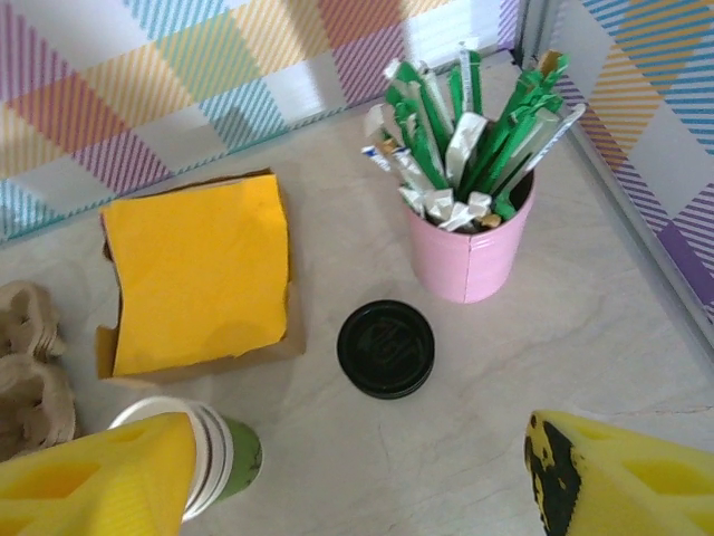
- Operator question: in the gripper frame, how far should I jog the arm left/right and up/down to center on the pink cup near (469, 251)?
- Right by 8.7 cm and down by 6.3 cm
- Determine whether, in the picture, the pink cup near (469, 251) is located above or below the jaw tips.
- Above
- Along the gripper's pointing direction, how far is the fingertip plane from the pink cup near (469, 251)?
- Approx. 23.8 cm
